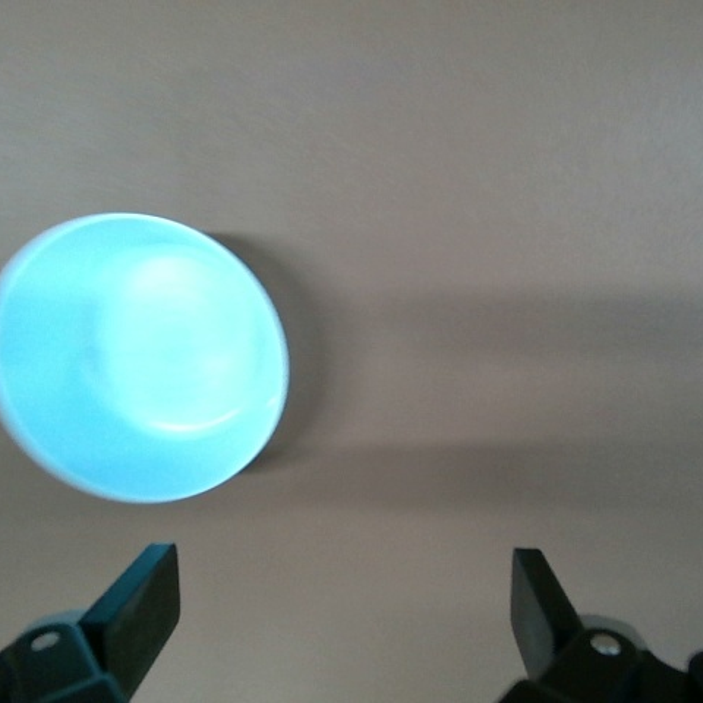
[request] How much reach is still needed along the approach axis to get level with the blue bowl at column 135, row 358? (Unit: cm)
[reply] Around 10.7 cm
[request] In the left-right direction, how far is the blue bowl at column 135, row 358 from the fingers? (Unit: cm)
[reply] Left 10.6 cm
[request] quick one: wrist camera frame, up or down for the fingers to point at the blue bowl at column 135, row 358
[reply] Up
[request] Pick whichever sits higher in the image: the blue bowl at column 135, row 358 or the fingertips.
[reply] The blue bowl at column 135, row 358
